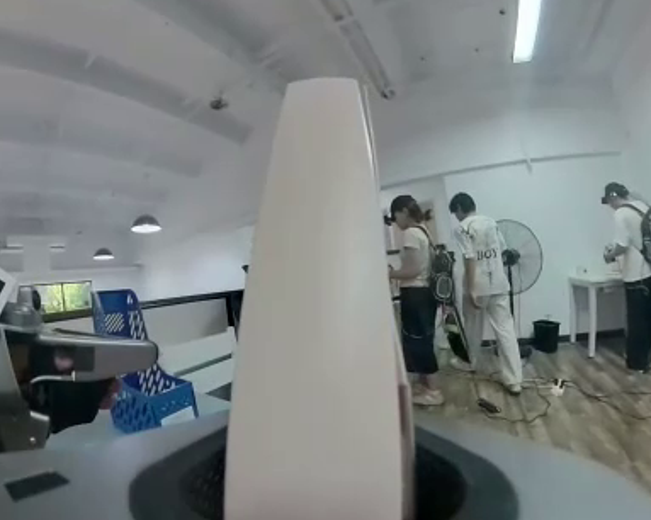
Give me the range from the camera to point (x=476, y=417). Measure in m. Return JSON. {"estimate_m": 1.37}
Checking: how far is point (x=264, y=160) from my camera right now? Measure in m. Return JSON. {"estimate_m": 4.07}
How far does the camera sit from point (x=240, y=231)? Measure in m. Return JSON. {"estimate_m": 4.38}
